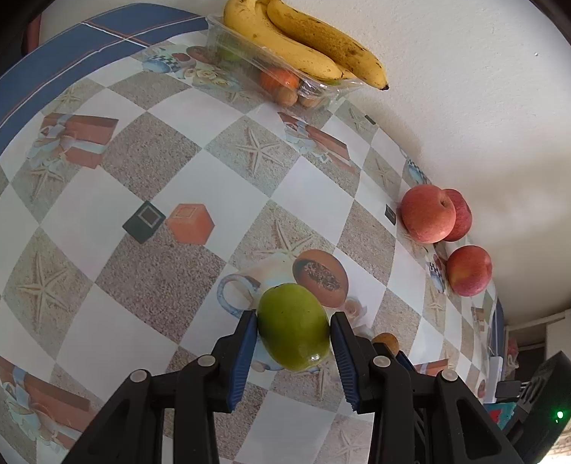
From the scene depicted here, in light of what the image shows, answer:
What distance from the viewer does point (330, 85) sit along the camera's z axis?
19.8 centimetres

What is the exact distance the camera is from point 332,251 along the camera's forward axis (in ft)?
0.60

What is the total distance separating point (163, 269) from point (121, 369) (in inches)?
2.65

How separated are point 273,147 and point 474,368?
0.45m

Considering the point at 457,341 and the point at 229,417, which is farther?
the point at 457,341

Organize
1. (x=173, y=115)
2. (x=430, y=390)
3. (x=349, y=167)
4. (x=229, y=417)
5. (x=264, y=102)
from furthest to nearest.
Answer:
(x=349, y=167) → (x=264, y=102) → (x=173, y=115) → (x=229, y=417) → (x=430, y=390)

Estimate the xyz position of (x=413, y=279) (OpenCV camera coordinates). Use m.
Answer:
(0.138, 0.049, 0.221)

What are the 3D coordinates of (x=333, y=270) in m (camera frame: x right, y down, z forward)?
(0.038, 0.030, 0.178)

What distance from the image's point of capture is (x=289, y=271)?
161mm

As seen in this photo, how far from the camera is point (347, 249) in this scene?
0.19 meters

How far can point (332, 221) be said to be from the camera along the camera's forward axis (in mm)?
194

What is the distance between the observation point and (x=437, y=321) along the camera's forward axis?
22.3 centimetres

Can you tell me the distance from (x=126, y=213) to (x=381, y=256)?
21.2 cm

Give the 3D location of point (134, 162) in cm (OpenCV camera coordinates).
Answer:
(-10.5, -5.1, 13.4)

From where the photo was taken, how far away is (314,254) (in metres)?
0.17

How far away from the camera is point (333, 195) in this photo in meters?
0.21

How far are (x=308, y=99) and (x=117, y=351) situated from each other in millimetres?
283

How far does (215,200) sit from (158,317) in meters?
0.08

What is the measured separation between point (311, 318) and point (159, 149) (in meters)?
0.15

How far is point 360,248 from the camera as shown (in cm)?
19.8

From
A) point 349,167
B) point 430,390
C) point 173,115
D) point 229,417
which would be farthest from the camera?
point 349,167

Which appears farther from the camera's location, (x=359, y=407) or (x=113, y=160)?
(x=113, y=160)

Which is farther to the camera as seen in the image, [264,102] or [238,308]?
[264,102]
